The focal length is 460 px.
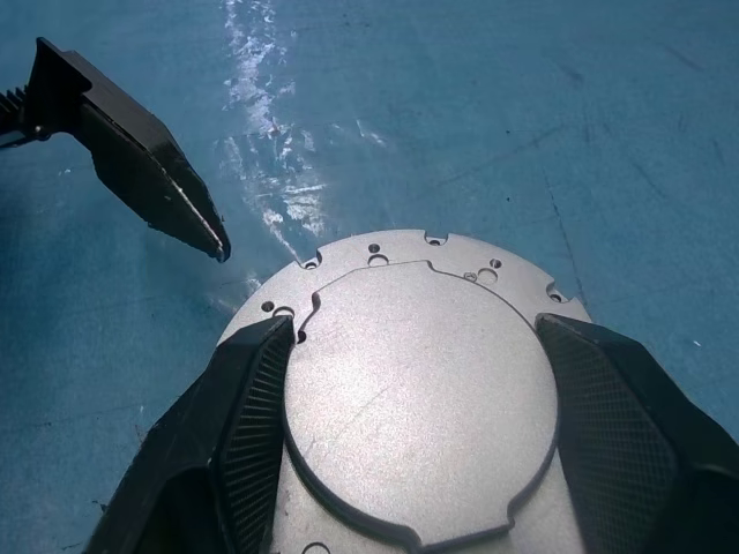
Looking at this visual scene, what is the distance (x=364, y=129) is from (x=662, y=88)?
14.5 centimetres

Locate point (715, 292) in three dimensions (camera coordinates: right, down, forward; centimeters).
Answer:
(12.5, 0.5, 16.0)

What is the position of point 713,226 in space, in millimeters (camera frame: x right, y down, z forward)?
(136, -20, 174)

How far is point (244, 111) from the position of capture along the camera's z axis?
198 mm

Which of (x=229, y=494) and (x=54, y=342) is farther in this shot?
(x=54, y=342)

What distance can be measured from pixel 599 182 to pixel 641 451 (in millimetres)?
143

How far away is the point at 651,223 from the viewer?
0.17 meters

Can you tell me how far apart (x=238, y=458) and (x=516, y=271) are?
0.08 meters

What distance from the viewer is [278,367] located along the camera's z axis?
92 mm

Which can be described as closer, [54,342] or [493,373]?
[493,373]

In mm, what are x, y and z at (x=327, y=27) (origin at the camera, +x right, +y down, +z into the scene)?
(-17, -127, 231)

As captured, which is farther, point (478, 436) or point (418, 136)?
point (418, 136)

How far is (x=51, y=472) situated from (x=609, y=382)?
139mm

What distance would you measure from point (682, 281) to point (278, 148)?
0.16m

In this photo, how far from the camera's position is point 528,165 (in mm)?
186

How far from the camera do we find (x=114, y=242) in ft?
0.53

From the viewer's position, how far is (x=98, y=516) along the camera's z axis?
0.392 ft

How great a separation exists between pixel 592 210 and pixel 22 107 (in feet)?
0.63

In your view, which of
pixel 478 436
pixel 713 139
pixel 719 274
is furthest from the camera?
pixel 713 139

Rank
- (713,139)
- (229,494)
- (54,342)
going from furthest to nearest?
(713,139) > (54,342) > (229,494)

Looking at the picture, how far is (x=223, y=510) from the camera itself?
0.06 m

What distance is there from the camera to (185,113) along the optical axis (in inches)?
7.75

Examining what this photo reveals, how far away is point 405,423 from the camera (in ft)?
0.29
